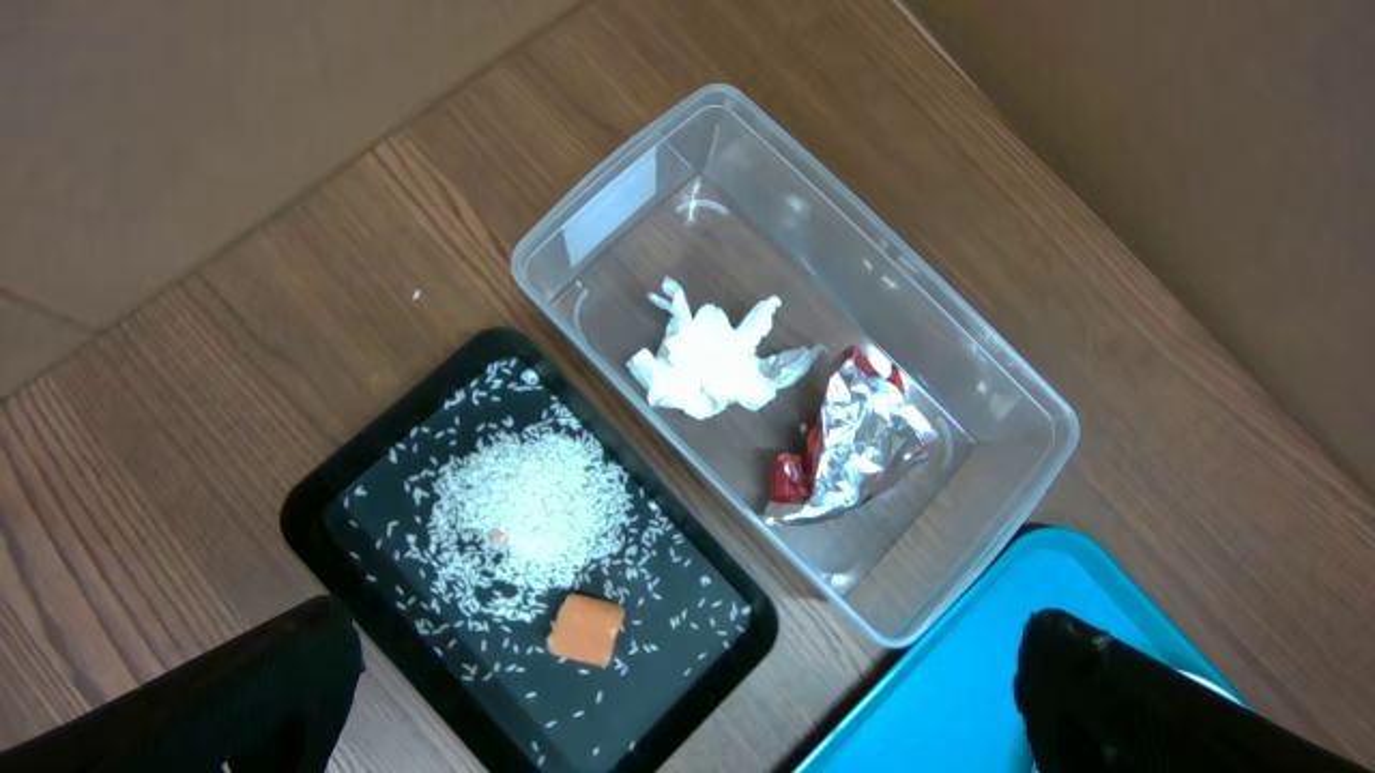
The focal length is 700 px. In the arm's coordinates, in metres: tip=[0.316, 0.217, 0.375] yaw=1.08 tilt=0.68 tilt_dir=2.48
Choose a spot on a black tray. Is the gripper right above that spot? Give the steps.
Black tray: pixel (628, 709)
Going straight down, the gripper lands at: (608, 555)
Gap right in the image ~ 0.016 m
Gap up in the image ~ -0.096 m
Image right, in the arm's axes = (cos(yaw), sin(yaw)) = (cos(1.08), sin(1.08)) = (0.471, 0.882)
Image up, in the arm's axes = (-sin(yaw), cos(yaw)) = (-0.882, 0.471)
Move = gap right * image right + gap up * image up = 0.016 * (0.471, 0.882) + (-0.096) * (-0.882, 0.471) = (0.092, -0.031) m
Target = tip + move = (0.316, 0.217) + (0.092, -0.031) = (0.408, 0.186) m
Length of the move = sqrt(0.092**2 + (-0.031)**2) = 0.097 m
Lined up (within 0.02 m)? 0.097 >= 0.02, so no
